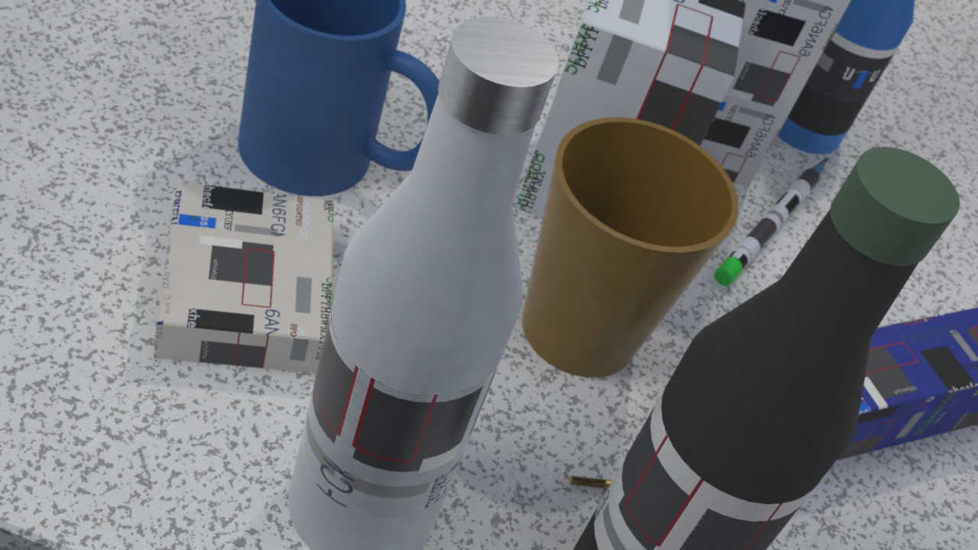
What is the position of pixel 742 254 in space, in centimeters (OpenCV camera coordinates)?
(13.2, -1.1, 64.3)

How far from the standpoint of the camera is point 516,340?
57.9 cm

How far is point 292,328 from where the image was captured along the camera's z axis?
52.0 cm

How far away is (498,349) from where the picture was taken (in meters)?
0.40

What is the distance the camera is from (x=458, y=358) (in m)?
0.39

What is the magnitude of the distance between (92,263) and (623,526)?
0.27 m

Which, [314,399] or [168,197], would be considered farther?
[168,197]

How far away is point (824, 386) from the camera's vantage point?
0.37 metres

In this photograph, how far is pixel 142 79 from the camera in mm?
637

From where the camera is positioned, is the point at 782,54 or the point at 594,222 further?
the point at 782,54

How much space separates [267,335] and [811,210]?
0.34 m

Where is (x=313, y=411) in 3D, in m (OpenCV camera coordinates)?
(-0.062, 0.048, 0.439)

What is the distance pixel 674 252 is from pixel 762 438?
0.426ft

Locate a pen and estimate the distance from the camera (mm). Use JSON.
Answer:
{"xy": [768, 225], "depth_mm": 664}

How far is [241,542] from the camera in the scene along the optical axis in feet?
1.56

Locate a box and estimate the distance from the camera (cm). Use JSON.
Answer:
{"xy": [246, 279], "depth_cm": 53.2}

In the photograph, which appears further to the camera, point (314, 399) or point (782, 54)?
point (782, 54)

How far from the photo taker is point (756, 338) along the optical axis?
0.38 m

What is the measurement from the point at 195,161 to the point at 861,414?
1.099 ft
